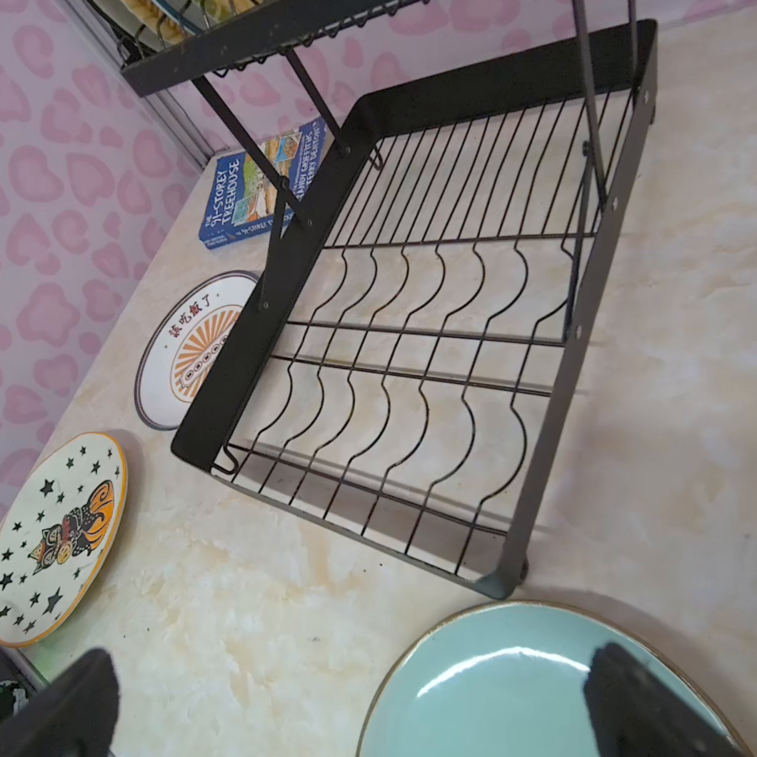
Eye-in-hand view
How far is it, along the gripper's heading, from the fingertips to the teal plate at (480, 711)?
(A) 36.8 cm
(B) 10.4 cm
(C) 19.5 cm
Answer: (B)
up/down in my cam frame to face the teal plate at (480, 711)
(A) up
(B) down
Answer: (B)
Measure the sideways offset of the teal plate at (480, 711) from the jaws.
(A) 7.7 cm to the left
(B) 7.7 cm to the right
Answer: (B)
